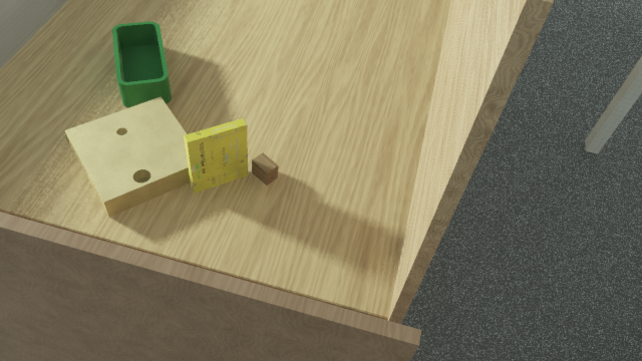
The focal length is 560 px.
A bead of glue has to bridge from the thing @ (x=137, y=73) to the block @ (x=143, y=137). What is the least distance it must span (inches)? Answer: 0.8
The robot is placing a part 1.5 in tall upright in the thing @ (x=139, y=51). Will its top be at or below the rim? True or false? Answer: True.
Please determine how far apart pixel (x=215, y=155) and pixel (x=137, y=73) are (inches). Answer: 14.0
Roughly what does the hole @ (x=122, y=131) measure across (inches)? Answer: 0.8
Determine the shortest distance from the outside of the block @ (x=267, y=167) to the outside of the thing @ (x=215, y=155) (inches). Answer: 0.4
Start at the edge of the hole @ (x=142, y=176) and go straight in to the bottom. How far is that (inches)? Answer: 0.9
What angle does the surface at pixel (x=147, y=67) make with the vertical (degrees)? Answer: 90
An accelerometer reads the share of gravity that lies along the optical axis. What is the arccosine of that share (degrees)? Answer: 39
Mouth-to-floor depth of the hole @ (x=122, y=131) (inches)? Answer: 0.3
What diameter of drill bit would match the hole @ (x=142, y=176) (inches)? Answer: 1.2
